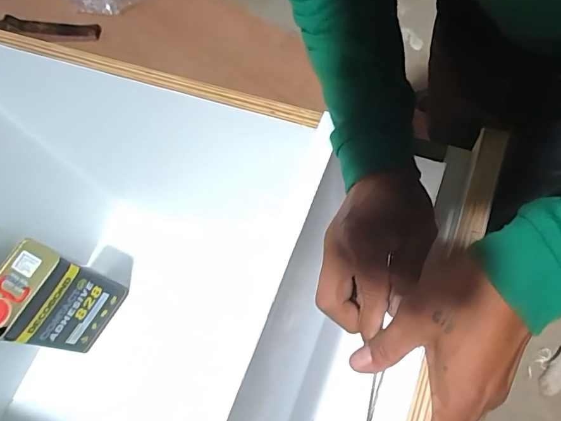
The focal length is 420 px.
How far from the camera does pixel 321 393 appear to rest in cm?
75.8

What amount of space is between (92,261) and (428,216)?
0.915m

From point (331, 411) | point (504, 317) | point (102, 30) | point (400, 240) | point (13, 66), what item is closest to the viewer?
point (504, 317)

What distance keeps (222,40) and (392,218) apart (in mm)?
1429

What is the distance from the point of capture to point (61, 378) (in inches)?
39.65

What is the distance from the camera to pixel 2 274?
2.566ft

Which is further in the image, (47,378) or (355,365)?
(47,378)

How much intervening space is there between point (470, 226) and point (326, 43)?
0.191m

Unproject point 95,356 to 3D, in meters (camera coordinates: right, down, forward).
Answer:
(-0.452, 0.365, 1.059)

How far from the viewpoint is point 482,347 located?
227 mm

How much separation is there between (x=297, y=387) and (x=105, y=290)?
449 mm

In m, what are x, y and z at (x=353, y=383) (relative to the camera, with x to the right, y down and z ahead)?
(0.142, 0.332, 0.759)

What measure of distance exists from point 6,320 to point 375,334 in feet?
2.249

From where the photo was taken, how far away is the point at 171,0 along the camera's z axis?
4.991 feet

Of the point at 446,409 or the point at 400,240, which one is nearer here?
the point at 446,409

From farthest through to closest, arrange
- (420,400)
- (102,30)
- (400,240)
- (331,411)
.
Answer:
(102,30) > (331,411) > (400,240) > (420,400)

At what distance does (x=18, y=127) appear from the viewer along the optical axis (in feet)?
3.002

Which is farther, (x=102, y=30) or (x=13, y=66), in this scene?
(x=102, y=30)

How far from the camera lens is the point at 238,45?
1.585 meters

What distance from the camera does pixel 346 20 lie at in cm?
34.1

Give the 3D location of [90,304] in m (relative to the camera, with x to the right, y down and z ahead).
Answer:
(-0.382, 0.196, 0.880)

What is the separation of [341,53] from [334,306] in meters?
0.203

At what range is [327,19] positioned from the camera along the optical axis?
34.8 cm
